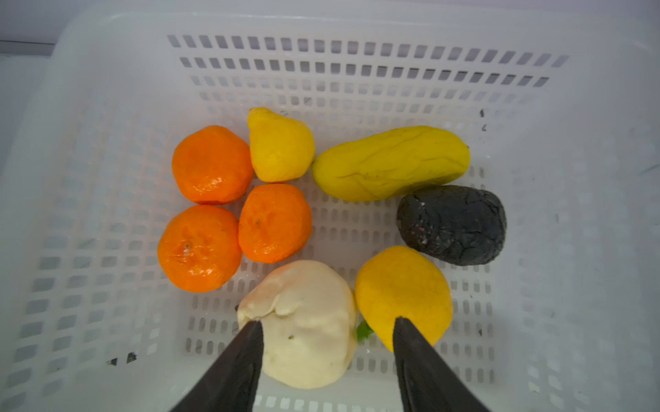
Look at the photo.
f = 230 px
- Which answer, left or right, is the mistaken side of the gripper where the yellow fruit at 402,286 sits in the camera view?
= left
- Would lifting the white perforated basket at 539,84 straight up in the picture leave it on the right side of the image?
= yes
